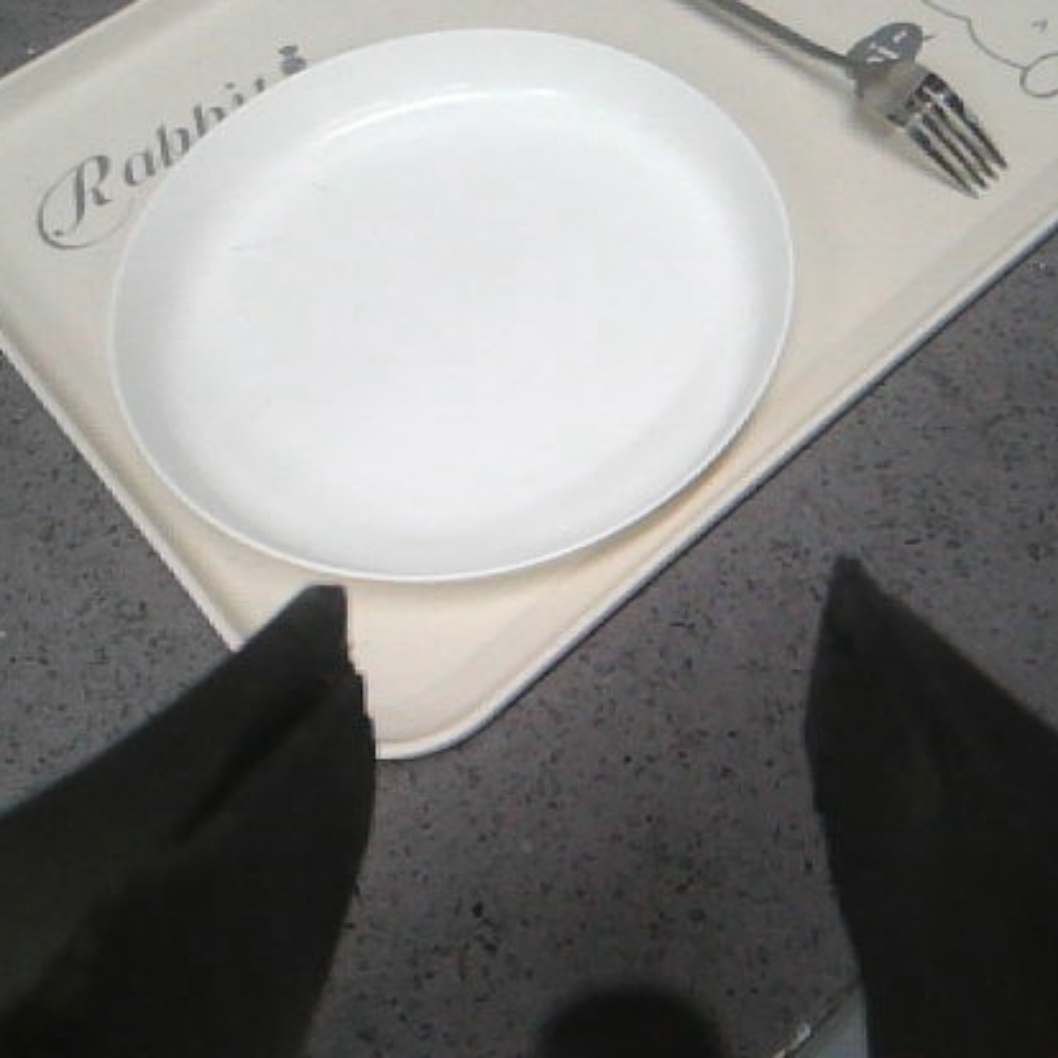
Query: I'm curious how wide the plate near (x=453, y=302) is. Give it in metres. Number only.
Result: 0.183
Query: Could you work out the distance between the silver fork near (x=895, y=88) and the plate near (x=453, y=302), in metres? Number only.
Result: 0.144
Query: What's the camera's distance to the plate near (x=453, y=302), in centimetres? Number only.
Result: 35.3
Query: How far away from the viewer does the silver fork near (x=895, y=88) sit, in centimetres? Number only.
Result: 36.9
